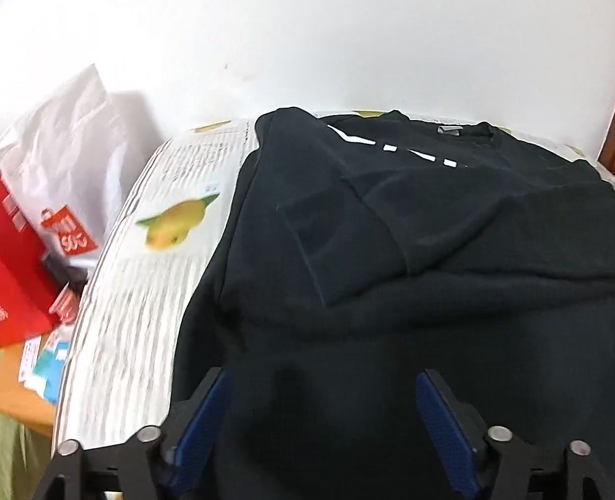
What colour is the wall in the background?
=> The wall is white.
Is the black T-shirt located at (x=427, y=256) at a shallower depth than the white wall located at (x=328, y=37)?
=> Yes.
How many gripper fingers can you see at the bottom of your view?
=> Two gripper fingers
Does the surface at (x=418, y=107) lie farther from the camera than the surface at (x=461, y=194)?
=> Yes.
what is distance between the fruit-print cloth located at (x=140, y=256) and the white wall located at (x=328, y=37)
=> Roughly 15.2 inches.
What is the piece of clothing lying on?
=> A cloth with a fruit print
